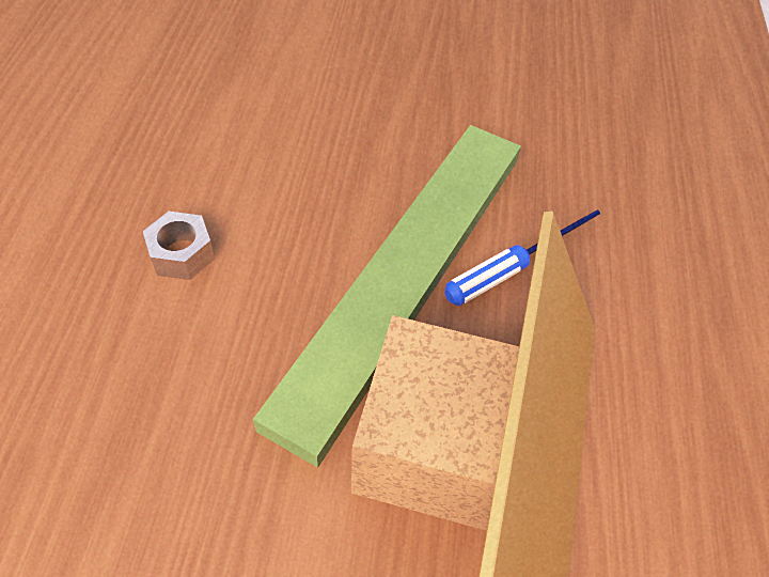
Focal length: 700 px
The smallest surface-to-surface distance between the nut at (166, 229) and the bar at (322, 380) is 79 millimetres.
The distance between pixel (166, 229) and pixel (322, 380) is 127 millimetres.
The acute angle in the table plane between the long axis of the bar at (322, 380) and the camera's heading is 26 deg.
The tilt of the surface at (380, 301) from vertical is 90 deg.
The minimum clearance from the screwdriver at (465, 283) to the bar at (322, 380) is 6 millimetres.
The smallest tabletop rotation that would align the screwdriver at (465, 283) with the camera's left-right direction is 35 deg.
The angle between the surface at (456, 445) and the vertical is 90 deg.
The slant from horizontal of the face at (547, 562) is 62 deg.
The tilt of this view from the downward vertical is 35 deg.
